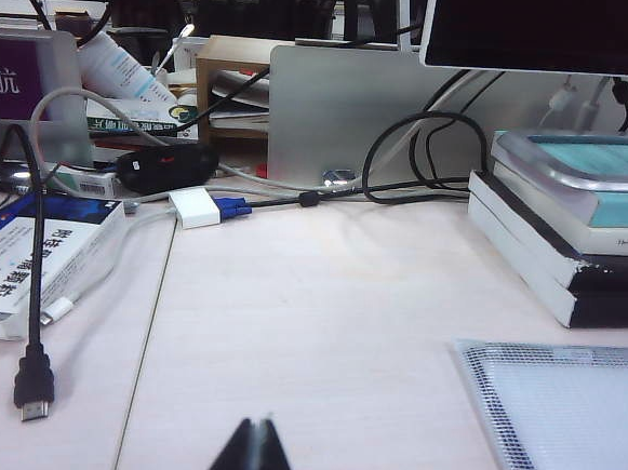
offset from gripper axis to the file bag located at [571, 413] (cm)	right 17, down 16
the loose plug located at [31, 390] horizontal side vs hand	left
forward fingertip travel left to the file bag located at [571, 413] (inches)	6
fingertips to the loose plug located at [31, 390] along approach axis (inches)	5
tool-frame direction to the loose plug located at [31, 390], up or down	down
